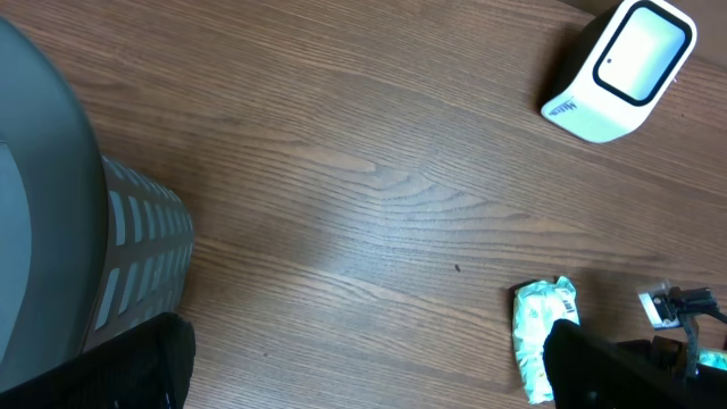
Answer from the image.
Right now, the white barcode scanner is 41.7 cm from the gripper tips.
